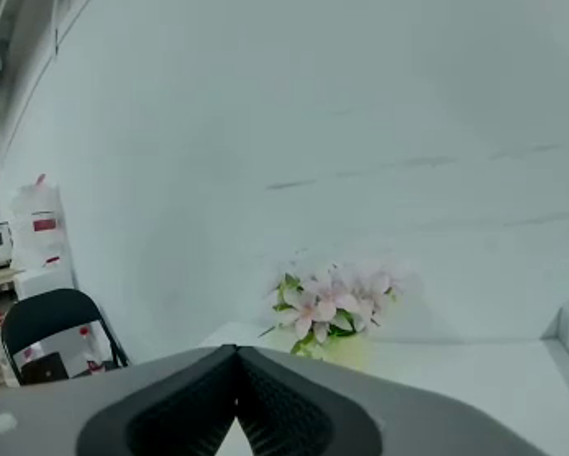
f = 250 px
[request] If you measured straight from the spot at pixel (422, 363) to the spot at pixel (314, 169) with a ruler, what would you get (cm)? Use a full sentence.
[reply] The real-world distance between the spot at pixel (422, 363) and the spot at pixel (314, 169) is approximately 37.5 centimeters.
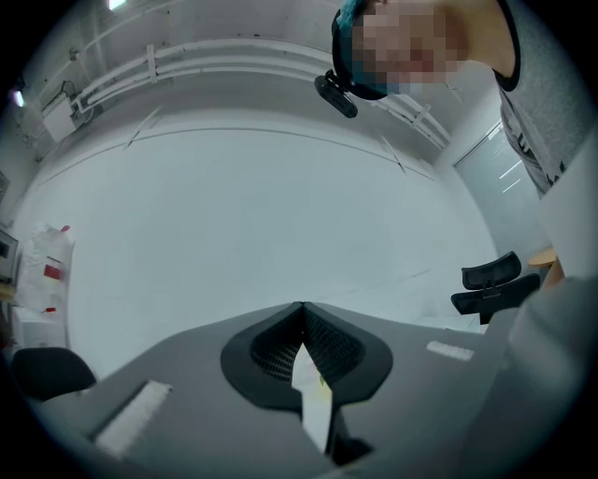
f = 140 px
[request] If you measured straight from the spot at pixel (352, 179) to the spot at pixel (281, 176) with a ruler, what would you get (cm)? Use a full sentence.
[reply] The real-world distance between the spot at pixel (352, 179) and the spot at pixel (281, 176) is approximately 45.4 centimeters.
